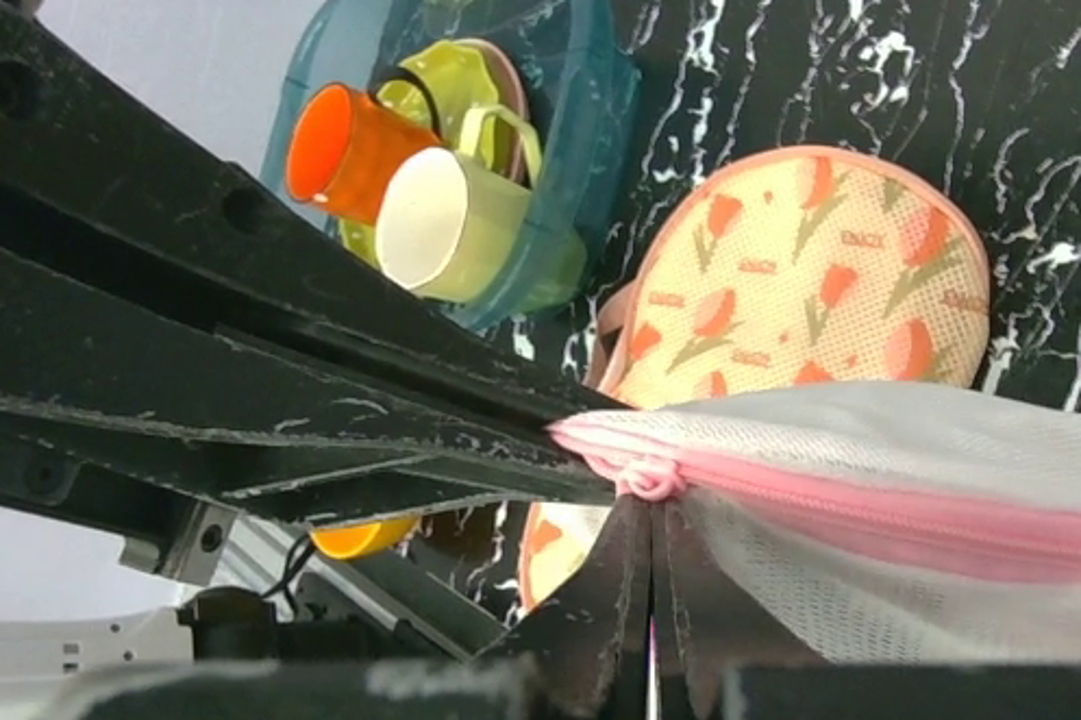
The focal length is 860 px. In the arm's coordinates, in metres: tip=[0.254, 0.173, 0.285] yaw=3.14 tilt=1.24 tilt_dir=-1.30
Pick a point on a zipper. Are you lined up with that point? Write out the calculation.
Zipper: pixel (999, 520)
Spot straight below the gripper: (1063, 580)
Error right in the image ≈ 0.054 m (measured parallel to the ground, though from here the point appears left of the landing spot)
Error up in the image ≈ -0.005 m (measured parallel to the ground, though from here the point appears above the landing spot)
Image right, in the arm's axes = (cos(yaw), sin(yaw)) = (cos(3.14), sin(3.14)) = (-1.000, 0.002)
Image up, in the arm's axes = (-sin(yaw), cos(yaw)) = (-0.002, -1.000)
Move = error right × image right + error up × image up = 0.054 × (-1.000, 0.002) + (-0.005) × (-0.002, -1.000) = (-0.054, 0.005) m
Goal = tip + move = (0.254, 0.173) + (-0.054, 0.005) = (0.200, 0.178) m
Distance to move = √((-0.054)² + 0.005²) = 0.054 m
Lined up (within 0.02 m)? 0.054 ≥ 0.02, so no
